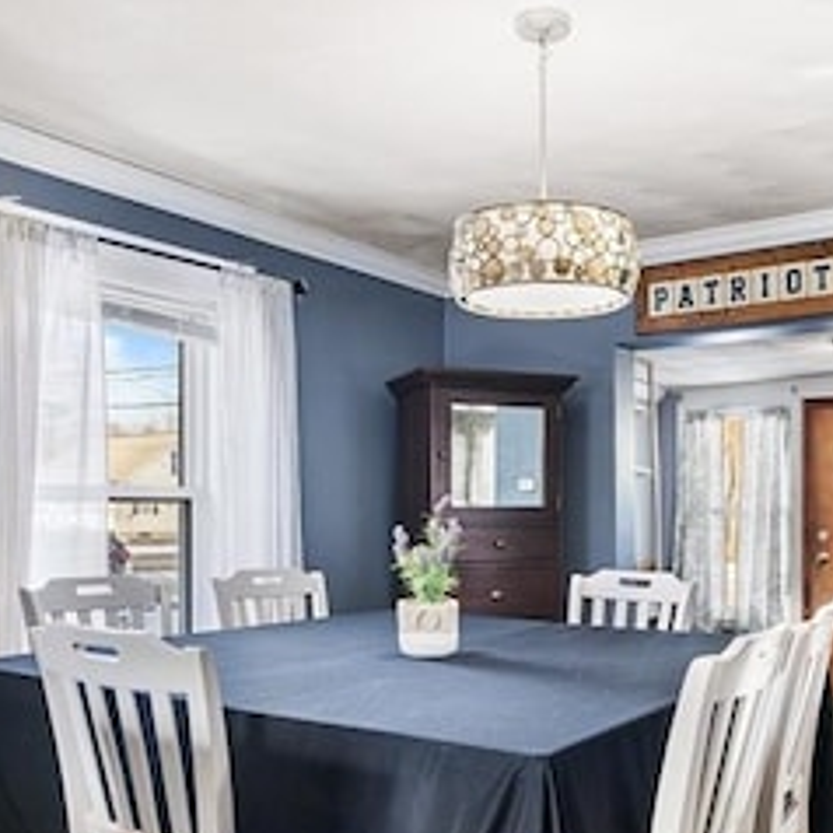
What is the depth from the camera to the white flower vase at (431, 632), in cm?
253.3
